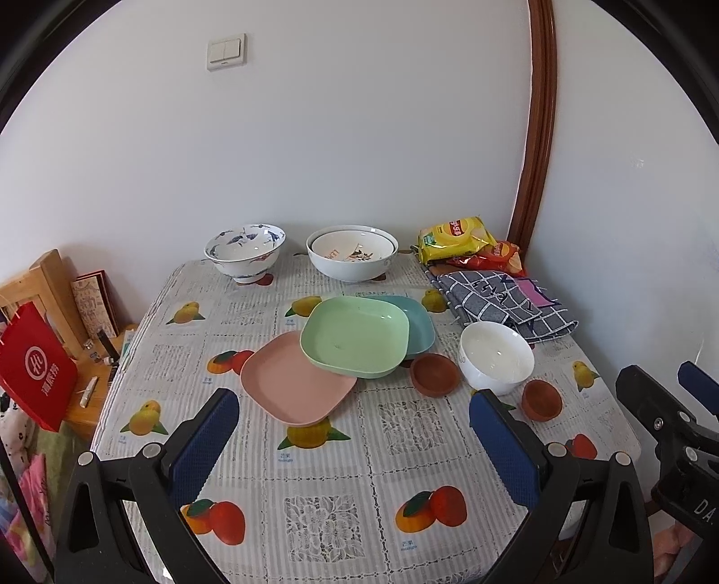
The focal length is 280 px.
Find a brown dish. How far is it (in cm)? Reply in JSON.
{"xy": [435, 376], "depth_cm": 37.6}
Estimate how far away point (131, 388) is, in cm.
32.5
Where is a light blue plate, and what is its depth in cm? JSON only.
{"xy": [420, 323], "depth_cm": 46.6}
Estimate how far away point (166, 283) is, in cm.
55.2
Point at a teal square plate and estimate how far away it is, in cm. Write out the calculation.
Position in the image: (350, 335)
Opposite edges: (304, 327), (407, 346)
Size in the image = sqrt((407 - 304)**2 + (346 - 327)**2) = 105 px
Actual size ~ 14.4 cm
Distance = focal length * actual size / size in the image = 280 * 14.4 / 105 = 38.4 cm
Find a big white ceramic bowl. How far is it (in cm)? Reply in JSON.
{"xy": [248, 242], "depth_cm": 61.3}
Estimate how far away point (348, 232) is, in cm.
64.8
